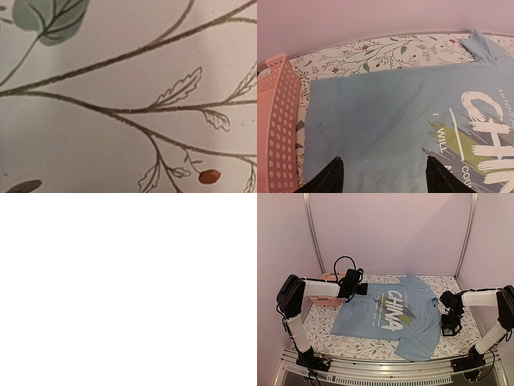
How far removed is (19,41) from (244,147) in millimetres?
74

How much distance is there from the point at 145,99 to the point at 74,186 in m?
0.031

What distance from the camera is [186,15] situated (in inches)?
2.89

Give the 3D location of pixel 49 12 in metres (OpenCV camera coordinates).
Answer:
(-0.018, -0.020, 0.065)

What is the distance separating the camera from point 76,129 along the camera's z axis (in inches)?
2.93

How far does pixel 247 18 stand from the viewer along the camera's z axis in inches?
3.06

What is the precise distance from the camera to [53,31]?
2.62 inches

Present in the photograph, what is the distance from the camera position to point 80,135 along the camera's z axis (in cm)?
7.5

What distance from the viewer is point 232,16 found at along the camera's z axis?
76 mm

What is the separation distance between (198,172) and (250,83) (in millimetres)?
31

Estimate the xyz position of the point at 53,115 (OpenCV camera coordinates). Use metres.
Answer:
(-0.019, 0.005, 0.072)

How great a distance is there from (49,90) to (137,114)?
24mm

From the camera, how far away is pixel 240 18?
77 millimetres

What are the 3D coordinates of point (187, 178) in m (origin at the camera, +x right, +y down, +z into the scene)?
(0.019, 0.025, 0.087)

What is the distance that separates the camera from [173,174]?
0.280ft

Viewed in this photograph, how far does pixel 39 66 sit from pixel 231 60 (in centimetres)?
5.3

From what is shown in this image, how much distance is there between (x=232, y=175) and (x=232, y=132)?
0.62 inches

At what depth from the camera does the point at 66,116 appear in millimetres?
73
